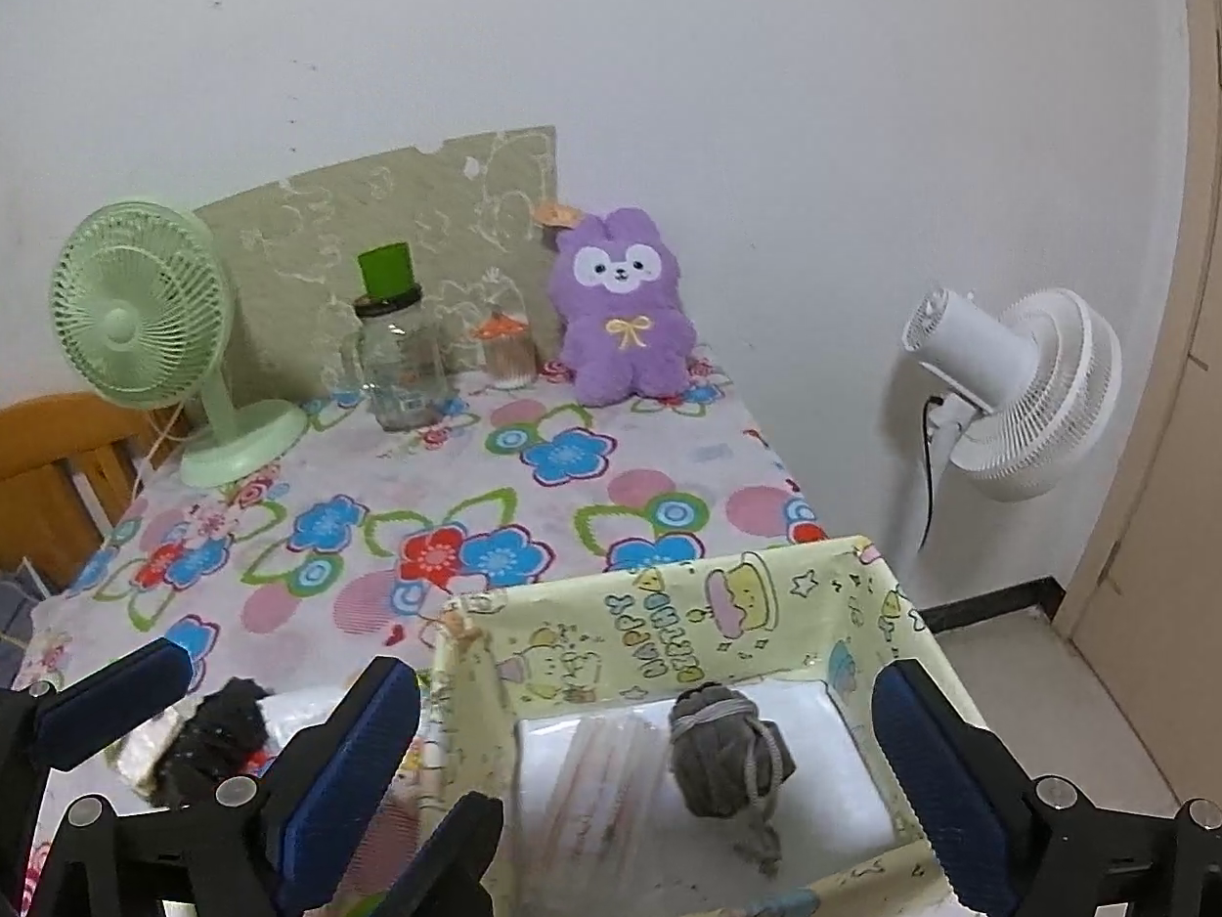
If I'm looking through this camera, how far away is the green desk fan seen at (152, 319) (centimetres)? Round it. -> 38
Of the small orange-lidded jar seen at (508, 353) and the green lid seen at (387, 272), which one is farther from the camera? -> small orange-lidded jar
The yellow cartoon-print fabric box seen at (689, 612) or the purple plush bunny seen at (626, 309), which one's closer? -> yellow cartoon-print fabric box
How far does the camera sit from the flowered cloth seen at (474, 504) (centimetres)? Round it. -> 47
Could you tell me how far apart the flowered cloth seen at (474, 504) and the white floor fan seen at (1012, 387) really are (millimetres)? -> 600
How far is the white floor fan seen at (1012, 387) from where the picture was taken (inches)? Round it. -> 24
